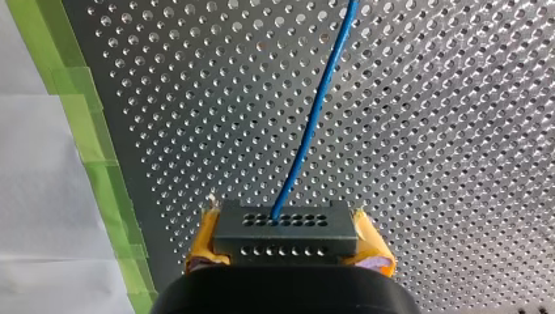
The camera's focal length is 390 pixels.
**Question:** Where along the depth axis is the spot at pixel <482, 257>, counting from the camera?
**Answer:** About 52.9 cm.

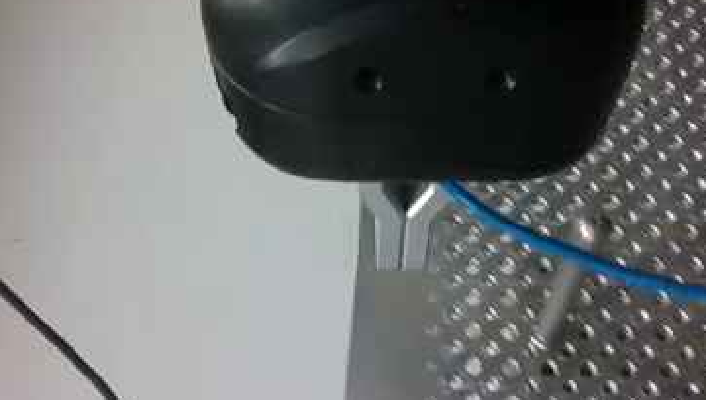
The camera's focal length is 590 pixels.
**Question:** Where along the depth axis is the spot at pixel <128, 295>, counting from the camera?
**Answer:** About 39.5 cm.

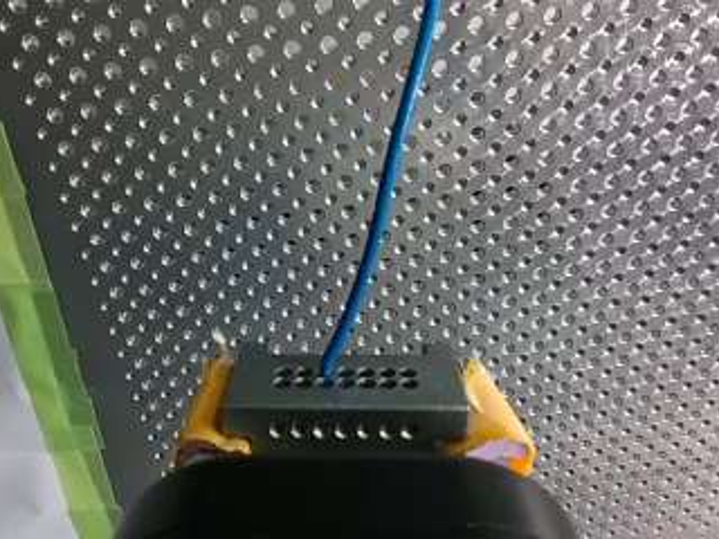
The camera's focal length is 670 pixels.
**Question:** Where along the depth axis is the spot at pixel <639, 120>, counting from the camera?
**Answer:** About 40.1 cm.

